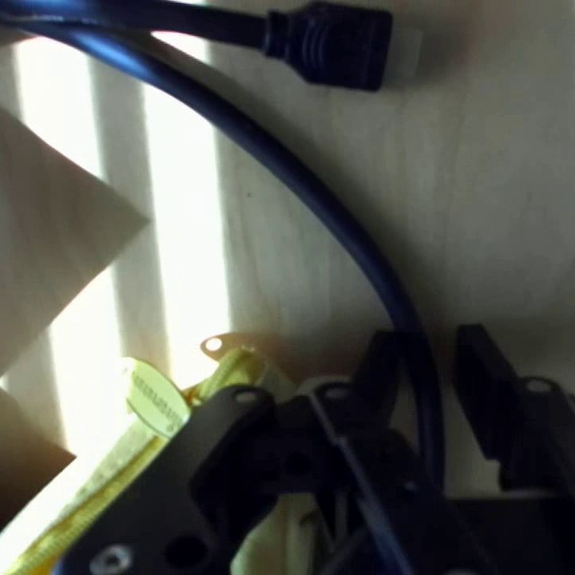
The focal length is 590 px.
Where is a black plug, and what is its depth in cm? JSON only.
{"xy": [327, 37], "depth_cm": 14.4}
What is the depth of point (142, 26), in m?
0.147
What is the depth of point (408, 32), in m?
0.160
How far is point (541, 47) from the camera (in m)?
0.168
